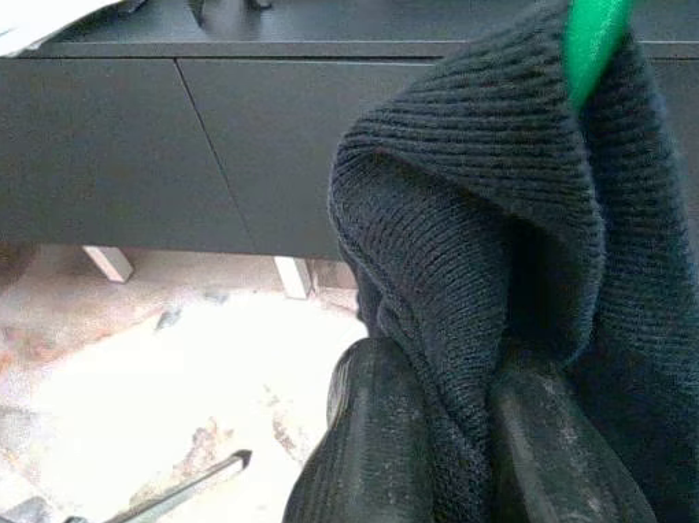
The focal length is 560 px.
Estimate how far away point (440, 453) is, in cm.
7.2
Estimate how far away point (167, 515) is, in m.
0.842
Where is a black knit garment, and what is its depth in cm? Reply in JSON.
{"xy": [495, 215], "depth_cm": 7.4}
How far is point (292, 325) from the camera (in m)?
1.015
